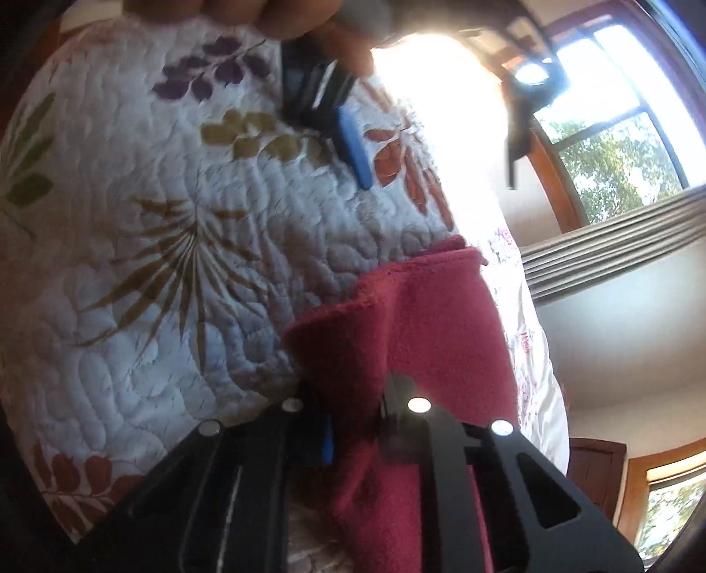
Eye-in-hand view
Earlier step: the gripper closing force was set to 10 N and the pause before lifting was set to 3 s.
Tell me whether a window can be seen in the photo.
Yes, a window is visible.
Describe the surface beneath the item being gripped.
It is resting on a pale quilted cover printed with colorful leaves.
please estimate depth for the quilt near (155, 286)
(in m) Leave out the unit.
0.104
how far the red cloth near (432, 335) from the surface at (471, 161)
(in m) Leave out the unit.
1.183
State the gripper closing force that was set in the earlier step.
The gripper closing force was set to 10 N.
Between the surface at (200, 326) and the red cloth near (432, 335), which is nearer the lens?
surface at (200, 326)
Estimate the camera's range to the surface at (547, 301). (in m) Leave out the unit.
1.432
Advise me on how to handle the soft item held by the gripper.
Keep a gentle but firm grip on a fold of the fabric and lift it slowly so it doesn't slip or drag the bedding.
